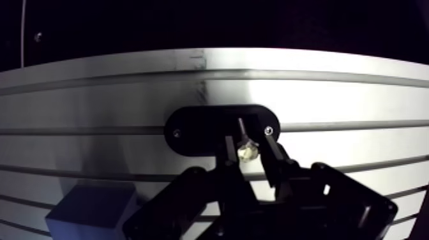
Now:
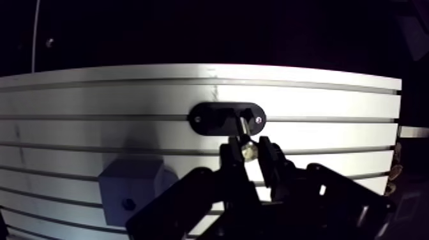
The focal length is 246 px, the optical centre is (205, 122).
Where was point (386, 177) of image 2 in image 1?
[423, 193]
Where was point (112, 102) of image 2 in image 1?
[63, 111]
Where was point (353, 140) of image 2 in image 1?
[390, 151]
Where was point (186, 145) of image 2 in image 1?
[164, 168]
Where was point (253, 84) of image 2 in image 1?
[260, 78]
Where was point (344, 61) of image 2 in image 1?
[382, 45]
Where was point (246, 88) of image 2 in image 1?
[250, 84]
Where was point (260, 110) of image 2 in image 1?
[272, 116]
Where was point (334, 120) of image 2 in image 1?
[369, 125]
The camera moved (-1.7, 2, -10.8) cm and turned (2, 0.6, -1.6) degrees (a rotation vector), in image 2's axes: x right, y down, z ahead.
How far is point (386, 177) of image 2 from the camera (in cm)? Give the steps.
Match in image 1: (423, 193)
Lens distortion: too large to triangulate
Depth ≈ 35.5 cm
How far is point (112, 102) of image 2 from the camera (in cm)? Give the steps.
Match in image 1: (63, 111)
Lens distortion: too large to triangulate
Depth ≈ 33.2 cm
